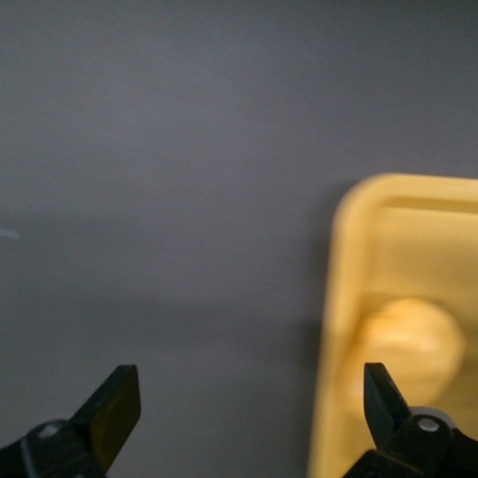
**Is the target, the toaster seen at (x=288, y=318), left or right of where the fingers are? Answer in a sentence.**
I can't answer that: there isn't a toaster in the photo.

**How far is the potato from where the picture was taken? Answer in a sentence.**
The potato appears at a camera distance of 25.5 cm.

